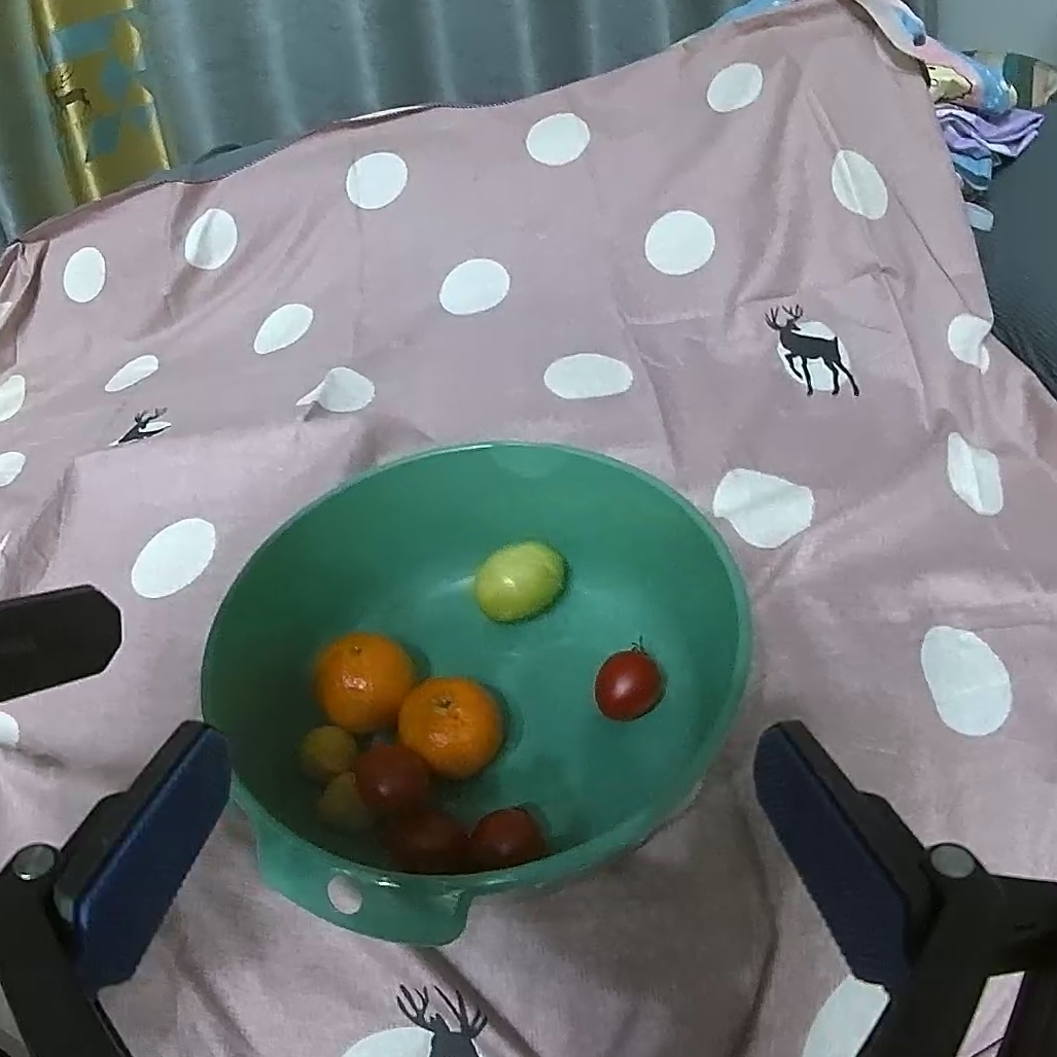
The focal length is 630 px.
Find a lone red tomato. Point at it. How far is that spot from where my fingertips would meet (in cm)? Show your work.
Where the fingertips would meet: at (505, 720), depth ~ 12.9 cm
Lone red tomato: at (628, 682), depth ~ 25.8 cm
Ahead = object depth - fingertip depth = 25.8 - 12.9 = 12.9 cm
Right of the fingertips ~ 5.3 cm
Down from the fingertips ~ 2.1 cm
Distance = sqrt(ahead**2 + right**2 + down**2) = sqrt(12.9**2 + 5.3**2 + 2.1**2) = 14.1 cm
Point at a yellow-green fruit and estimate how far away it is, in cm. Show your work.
Position in the image: (518, 582)
Edge pixels: (476, 596), (566, 566)
Apparent size = sqrt((566 - 476)**2 + (596 - 566)**2) = 95 px
Physical size ~ 4.6 cm
Depth = focal length * physical size / apparent size = 630 * 4.6 / 95 = 30.5 cm
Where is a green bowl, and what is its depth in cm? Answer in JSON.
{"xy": [692, 543], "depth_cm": 24.6}
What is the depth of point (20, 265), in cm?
58.9
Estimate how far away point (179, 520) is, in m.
0.418
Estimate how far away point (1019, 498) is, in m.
0.361
